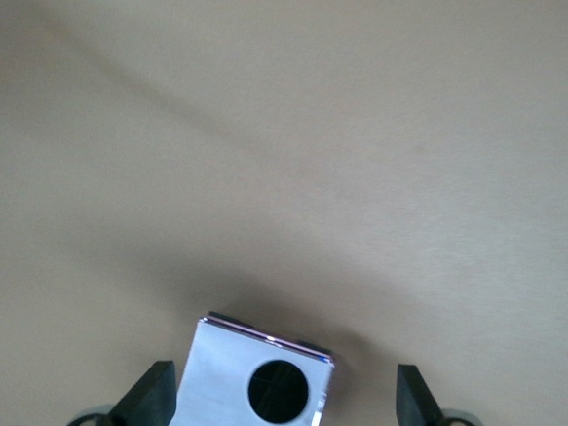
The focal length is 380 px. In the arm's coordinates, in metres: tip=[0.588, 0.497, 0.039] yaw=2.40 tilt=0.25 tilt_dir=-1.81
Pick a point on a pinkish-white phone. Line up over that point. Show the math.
Pinkish-white phone: at (254, 395)
Where the gripper would land: (296, 362)
Error right in the picture ≈ -0.020 m
Error up in the picture ≈ -0.015 m
Picture right, in the arm's axes = (cos(yaw), sin(yaw)) = (cos(2.40), sin(2.40)) = (-0.737, 0.675)
Picture up, in the arm's axes = (-sin(yaw), cos(yaw)) = (-0.675, -0.737)
Move = error right · picture right + error up · picture up = -0.020 · (-0.737, 0.675) + (-0.015) · (-0.675, -0.737) = (0.025, -0.002) m
New position = tip + move = (0.588, 0.497) + (0.025, -0.002) = (0.613, 0.495) m
Length of the move = √(0.025² + (-0.002)²) = 0.025 m
Lined up before the move (within 0.02 m)? 0.025 ≥ 0.02, so no
